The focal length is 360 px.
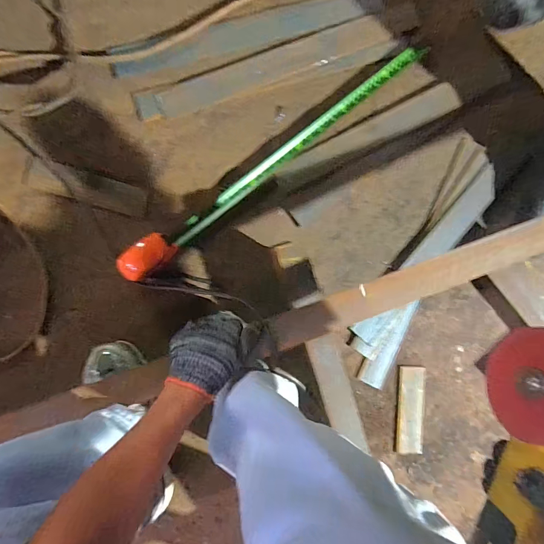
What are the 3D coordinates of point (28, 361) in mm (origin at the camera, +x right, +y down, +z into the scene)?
(-387, 143, 573)

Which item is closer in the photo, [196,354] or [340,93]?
[196,354]

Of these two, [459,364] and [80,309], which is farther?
[459,364]

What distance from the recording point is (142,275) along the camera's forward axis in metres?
0.539

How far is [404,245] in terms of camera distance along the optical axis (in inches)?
25.87

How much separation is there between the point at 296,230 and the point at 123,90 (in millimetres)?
365

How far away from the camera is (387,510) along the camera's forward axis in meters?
0.185

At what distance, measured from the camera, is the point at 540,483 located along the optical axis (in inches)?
12.54

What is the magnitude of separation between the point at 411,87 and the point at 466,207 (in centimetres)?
23.7

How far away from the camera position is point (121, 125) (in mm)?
590

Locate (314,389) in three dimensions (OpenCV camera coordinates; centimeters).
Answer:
(6.4, 17.5, 53.8)

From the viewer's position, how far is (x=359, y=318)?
506mm

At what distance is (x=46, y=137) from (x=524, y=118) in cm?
83.4

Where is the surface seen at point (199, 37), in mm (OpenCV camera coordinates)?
(-123, -396, 608)

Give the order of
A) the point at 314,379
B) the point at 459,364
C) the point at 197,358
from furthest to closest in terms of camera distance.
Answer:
the point at 459,364, the point at 314,379, the point at 197,358

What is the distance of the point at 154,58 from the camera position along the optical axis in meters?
0.598

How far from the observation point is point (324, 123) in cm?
62.4

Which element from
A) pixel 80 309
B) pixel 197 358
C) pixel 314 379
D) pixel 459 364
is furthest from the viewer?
pixel 459 364

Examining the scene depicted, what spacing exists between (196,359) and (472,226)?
54.5 cm

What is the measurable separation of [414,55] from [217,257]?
496 mm

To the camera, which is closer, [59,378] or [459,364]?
[59,378]

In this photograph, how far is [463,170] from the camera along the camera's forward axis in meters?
0.664

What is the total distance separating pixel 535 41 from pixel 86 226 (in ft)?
3.076
